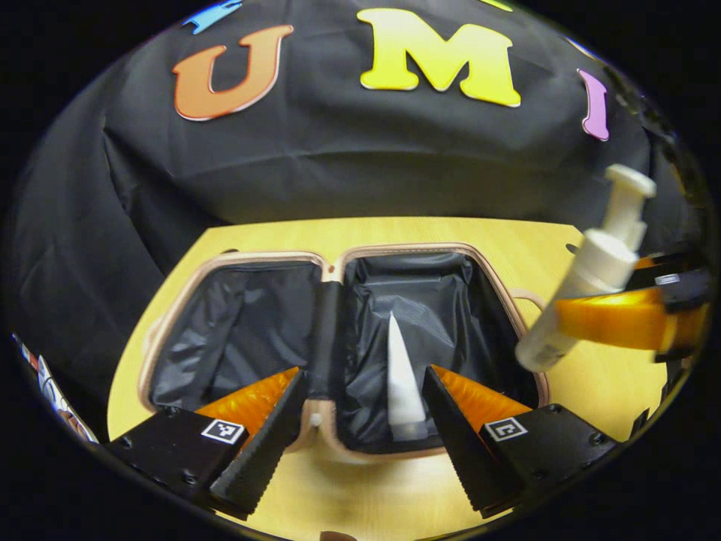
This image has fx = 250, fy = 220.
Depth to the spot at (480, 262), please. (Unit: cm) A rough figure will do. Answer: About 31 centimetres
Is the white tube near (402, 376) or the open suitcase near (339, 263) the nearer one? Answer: The white tube
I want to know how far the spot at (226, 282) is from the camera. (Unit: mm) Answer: About 322 millimetres
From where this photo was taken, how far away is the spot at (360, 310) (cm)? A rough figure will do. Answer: About 32 centimetres
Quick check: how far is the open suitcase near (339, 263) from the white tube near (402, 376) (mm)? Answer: About 180 millimetres
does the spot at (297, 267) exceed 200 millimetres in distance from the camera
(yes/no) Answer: Yes
